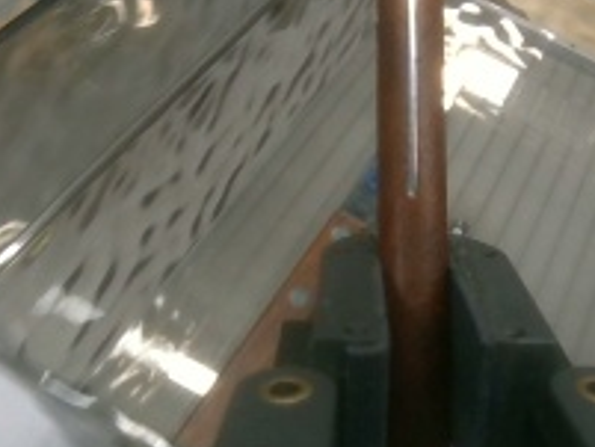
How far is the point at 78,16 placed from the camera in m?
0.18

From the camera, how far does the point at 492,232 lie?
23.8cm

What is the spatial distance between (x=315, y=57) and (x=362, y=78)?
0.05m

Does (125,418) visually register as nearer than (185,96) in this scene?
No

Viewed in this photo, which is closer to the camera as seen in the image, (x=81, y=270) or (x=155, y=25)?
(x=81, y=270)

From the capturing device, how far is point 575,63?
0.958 feet

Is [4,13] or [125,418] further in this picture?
[4,13]

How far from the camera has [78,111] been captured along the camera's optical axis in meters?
0.20

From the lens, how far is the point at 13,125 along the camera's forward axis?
0.592 feet

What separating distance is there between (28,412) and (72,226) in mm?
76

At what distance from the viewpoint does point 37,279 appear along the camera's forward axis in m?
0.14

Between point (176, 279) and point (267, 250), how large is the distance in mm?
32

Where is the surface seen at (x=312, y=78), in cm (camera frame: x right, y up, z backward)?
(0.6, 5.3, -23.9)

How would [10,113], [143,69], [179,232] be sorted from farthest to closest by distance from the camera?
[143,69], [179,232], [10,113]

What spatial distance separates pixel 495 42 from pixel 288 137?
0.381 feet

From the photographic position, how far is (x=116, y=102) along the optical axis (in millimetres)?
219

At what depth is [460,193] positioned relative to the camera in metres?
0.25

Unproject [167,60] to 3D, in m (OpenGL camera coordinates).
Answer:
(-0.045, 0.057, -0.234)

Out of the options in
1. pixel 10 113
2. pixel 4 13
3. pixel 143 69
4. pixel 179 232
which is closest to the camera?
pixel 10 113

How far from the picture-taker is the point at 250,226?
0.747 ft

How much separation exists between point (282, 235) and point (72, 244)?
92 mm

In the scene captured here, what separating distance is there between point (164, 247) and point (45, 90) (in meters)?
0.05

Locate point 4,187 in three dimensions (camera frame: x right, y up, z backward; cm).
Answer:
(-8.3, 1.0, -19.0)
